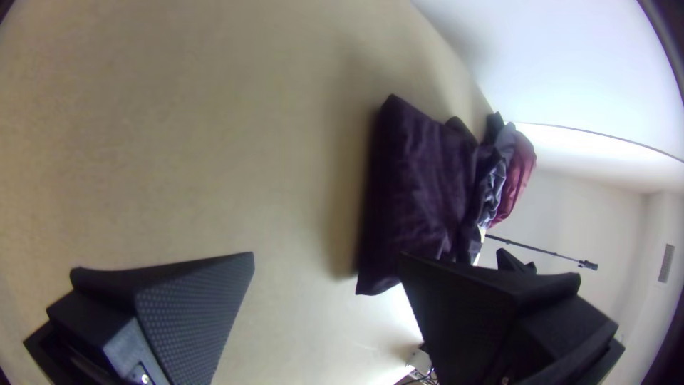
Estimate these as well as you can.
depth of the shirt at (420, 192)
255mm
How far does the camera sit from the spot at (169, 48)?
123mm
I need to know which of the spot at (370, 362) and the spot at (277, 288) is farther from the camera.
The spot at (370, 362)
